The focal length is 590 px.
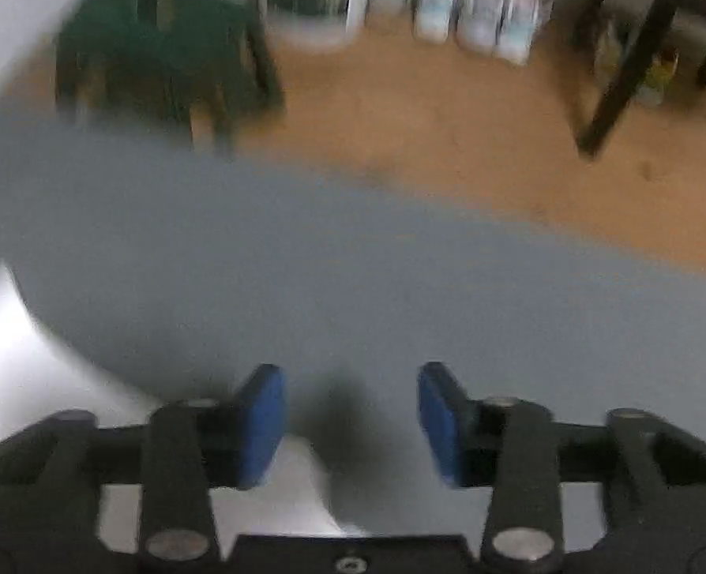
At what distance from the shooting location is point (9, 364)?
0.210 meters

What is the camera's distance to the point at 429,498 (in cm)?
20.2

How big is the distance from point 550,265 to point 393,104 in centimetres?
87.3

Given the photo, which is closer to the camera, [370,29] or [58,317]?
[58,317]

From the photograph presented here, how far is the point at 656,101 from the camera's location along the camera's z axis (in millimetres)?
1167

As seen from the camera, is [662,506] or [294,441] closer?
[662,506]

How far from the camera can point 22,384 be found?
0.207m

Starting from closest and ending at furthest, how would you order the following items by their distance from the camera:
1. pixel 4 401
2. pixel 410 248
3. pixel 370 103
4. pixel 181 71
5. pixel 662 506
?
pixel 662 506 < pixel 4 401 < pixel 410 248 < pixel 181 71 < pixel 370 103

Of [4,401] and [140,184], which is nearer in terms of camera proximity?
[4,401]

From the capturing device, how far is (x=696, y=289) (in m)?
0.261

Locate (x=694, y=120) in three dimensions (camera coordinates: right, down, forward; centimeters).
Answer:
(81.5, -38.2, 118.2)

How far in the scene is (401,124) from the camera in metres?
1.043

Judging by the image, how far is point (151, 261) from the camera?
0.802 feet

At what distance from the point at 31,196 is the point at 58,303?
6.7 centimetres

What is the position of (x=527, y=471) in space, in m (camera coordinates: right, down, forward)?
(0.024, 0.026, 0.075)

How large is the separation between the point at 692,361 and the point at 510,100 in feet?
3.215

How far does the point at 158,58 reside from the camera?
0.699 meters

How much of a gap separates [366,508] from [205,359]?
0.083 m

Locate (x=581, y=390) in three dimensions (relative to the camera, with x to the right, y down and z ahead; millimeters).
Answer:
(95, 44, 229)

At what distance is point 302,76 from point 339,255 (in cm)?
92.2

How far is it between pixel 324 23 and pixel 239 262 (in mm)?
938

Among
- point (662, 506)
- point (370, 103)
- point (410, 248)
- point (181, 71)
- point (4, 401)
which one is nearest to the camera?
point (662, 506)

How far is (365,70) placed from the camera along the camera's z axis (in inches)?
43.69
